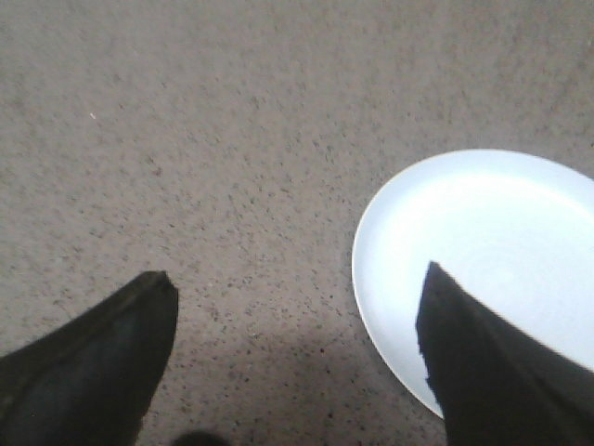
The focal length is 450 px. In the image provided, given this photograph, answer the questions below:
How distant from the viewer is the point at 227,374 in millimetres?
250

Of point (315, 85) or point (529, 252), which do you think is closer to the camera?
point (529, 252)

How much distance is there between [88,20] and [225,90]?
0.568 feet

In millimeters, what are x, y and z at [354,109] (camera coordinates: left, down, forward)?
(-45, -74, 364)

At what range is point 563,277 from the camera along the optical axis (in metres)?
0.280

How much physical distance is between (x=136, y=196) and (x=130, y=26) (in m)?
0.203

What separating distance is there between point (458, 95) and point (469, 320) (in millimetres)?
315

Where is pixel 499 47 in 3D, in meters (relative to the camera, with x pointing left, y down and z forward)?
(-0.177, -0.136, 0.403)

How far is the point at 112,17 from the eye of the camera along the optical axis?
44.3 centimetres

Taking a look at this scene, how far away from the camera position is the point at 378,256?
0.937 feet

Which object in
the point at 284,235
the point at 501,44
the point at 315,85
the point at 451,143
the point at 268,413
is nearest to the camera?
the point at 268,413

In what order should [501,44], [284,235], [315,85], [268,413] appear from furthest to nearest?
1. [501,44]
2. [315,85]
3. [284,235]
4. [268,413]

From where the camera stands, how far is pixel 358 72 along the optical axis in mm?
388

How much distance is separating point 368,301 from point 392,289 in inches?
0.85

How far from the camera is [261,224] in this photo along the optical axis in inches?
12.00

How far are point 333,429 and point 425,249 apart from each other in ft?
0.400

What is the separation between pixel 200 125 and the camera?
1.170ft

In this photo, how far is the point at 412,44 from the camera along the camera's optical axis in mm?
409

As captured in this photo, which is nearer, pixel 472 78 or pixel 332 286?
pixel 332 286

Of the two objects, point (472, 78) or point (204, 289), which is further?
point (472, 78)

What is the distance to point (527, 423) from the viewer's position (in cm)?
7.2

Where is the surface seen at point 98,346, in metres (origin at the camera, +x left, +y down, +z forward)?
(0.035, 0.025, 0.080)

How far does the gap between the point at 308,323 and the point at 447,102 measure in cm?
21.4
